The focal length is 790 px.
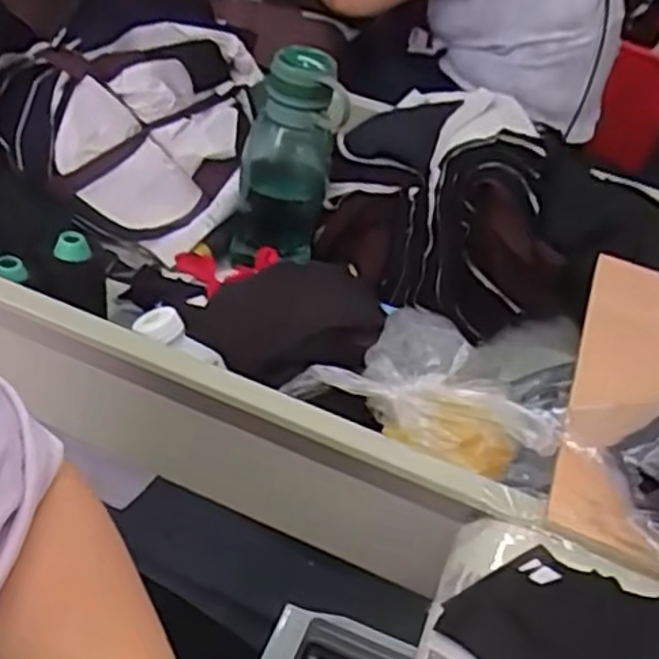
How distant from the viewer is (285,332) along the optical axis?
706 mm

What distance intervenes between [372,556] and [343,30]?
875 millimetres

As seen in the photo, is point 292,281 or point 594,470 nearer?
point 594,470

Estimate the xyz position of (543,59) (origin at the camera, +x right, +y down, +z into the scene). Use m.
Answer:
(0.334, -0.423, 1.328)

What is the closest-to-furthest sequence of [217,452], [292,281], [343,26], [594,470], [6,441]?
1. [6,441]
2. [594,470]
3. [217,452]
4. [292,281]
5. [343,26]

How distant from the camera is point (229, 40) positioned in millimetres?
891

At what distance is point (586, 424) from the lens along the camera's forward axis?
1.960 ft

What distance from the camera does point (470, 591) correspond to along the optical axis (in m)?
0.508

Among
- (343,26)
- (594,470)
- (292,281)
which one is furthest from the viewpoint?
(343,26)

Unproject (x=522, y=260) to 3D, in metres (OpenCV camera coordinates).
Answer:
(0.200, -0.070, 0.864)

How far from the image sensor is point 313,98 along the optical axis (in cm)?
76.6

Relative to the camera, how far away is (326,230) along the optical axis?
885 millimetres

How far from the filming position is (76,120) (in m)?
0.837

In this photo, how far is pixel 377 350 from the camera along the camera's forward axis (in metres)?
0.611

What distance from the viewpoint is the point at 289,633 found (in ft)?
1.680

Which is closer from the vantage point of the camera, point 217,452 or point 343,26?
point 217,452

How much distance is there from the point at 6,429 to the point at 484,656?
0.291 m

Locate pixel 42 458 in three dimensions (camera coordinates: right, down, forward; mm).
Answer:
(-127, 57, 336)

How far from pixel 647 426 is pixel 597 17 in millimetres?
922

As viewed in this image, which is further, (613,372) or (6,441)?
(613,372)

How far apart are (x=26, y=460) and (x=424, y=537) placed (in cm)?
37.8

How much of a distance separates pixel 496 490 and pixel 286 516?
0.189m

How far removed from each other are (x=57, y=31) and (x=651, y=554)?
0.782 meters
